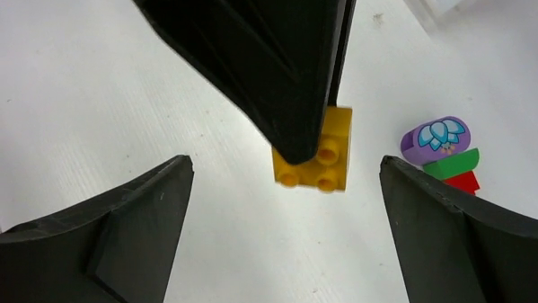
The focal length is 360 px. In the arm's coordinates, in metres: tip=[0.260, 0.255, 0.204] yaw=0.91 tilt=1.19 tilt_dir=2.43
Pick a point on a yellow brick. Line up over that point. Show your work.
Yellow brick: at (324, 173)
Spot straight below the gripper: (284, 163)
Gap right in the image ~ 0.016 m
Gap up in the image ~ -0.006 m
Image right, in the arm's axes = (cos(yaw), sin(yaw)) = (cos(0.91), sin(0.91)) = (0.614, 0.790)
Image up, in the arm's axes = (-sin(yaw), cos(yaw)) = (-0.790, 0.614)
Move = gap right * image right + gap up * image up = 0.016 * (0.614, 0.790) + (-0.006) * (-0.790, 0.614) = (0.015, 0.009) m
New position = tip + move = (0.260, 0.255) + (0.015, 0.009) = (0.275, 0.264) m
Length of the move = sqrt(0.015**2 + 0.009**2) = 0.017 m
Lined up already (within 0.02 m)? 0.017 < 0.02, so yes
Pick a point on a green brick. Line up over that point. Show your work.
Green brick: at (455, 164)
Spot straight below the gripper: (284, 163)
Gap right in the image ~ 0.188 m
Gap up in the image ~ 0.036 m
Image right, in the arm's axes = (cos(yaw), sin(yaw)) = (cos(0.91), sin(0.91)) = (0.614, 0.790)
Image up, in the arm's axes = (-sin(yaw), cos(yaw)) = (-0.790, 0.614)
Move = gap right * image right + gap up * image up = 0.188 * (0.614, 0.790) + 0.036 * (-0.790, 0.614) = (0.087, 0.171) m
New position = tip + move = (0.260, 0.255) + (0.087, 0.171) = (0.347, 0.426) m
Length of the move = sqrt(0.087**2 + 0.171**2) = 0.192 m
Lined up already (within 0.02 m)? 0.192 >= 0.02, so no
